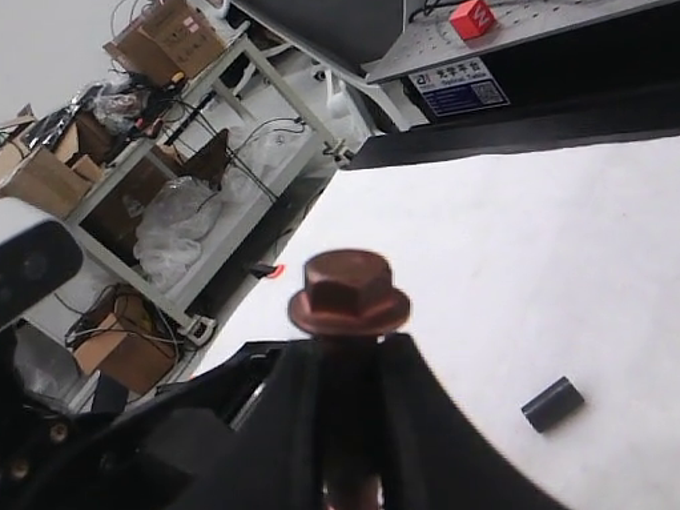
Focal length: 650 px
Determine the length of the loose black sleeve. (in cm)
Around 3.5 cm
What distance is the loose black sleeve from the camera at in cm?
Around 39.3 cm
